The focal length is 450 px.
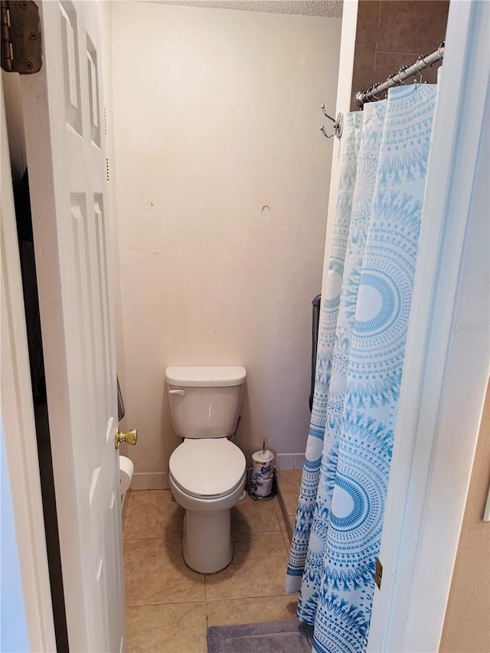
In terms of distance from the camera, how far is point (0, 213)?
1.75 ft

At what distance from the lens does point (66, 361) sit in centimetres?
69

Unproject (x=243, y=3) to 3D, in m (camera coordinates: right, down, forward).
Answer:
(0.00, -1.38, 1.93)

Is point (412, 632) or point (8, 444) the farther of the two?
point (412, 632)

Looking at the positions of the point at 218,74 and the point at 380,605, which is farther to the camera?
the point at 218,74

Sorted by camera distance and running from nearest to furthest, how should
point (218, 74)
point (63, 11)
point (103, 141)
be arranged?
point (63, 11) < point (103, 141) < point (218, 74)

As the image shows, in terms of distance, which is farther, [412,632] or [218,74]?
[218,74]

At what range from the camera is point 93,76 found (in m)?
0.98

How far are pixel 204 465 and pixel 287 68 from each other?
1847 mm

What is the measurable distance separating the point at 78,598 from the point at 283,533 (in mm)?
1591

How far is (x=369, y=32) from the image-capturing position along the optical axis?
4.84ft

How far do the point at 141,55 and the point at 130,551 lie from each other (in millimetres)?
2233

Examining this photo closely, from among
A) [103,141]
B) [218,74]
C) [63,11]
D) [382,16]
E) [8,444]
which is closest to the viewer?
[8,444]

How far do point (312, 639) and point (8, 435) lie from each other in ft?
4.78

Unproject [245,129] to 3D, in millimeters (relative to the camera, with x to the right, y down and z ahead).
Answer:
(2, -927, 2123)

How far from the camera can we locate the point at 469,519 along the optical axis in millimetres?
666

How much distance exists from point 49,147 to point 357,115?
111cm

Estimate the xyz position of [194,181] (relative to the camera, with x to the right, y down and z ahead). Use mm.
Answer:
(-239, -689, 2146)

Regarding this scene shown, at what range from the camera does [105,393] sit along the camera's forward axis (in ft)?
3.61

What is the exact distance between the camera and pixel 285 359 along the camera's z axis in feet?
8.00

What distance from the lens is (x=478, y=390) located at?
615 millimetres

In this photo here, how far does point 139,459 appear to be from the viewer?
2467 millimetres

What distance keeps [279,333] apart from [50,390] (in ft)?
5.81
